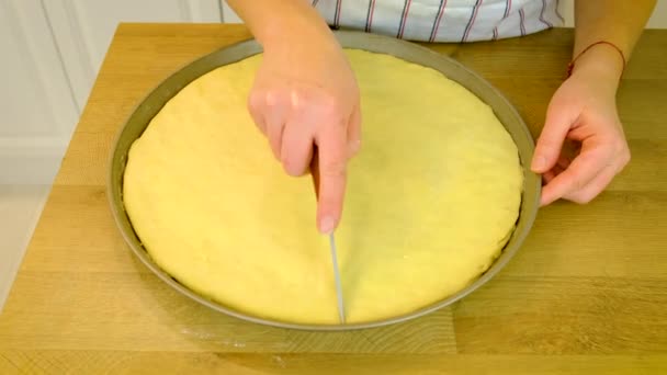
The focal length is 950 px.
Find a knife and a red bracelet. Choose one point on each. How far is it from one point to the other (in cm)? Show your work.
Knife: at (330, 237), depth ~ 73.1 cm
Red bracelet: at (590, 46), depth ~ 91.2 cm
Gap across the image ~ 30.3 cm
Depth gap = 91.2 - 73.1 = 18.1 cm
Distance = sqrt(gap across the image**2 + depth gap**2) = sqrt(30.3**2 + 18.1**2) = 35.3 cm
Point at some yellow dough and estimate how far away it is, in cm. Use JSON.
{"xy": [271, 215], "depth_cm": 79.8}
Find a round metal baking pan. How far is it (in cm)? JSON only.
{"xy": [345, 41], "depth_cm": 95.8}
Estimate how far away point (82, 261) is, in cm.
78.2
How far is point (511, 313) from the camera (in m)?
0.761
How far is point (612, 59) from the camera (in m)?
0.890
